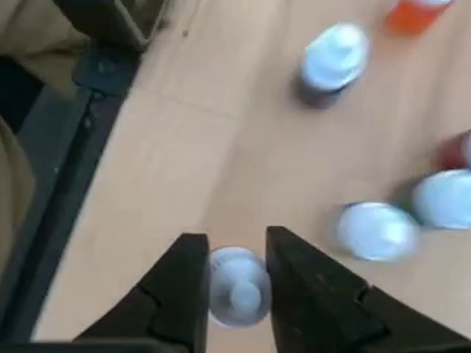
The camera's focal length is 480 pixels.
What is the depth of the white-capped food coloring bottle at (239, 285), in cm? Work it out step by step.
Real size: about 1.5 cm
Edge pixels: (239, 247), (239, 327)
Apparent size = 327 - 247 = 80 px
Depth = focal length * real size / apparent size = 480 * 1.5 / 80 = 9.0 cm
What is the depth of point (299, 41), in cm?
18.4
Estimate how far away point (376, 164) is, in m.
0.176
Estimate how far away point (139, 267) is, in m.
0.177
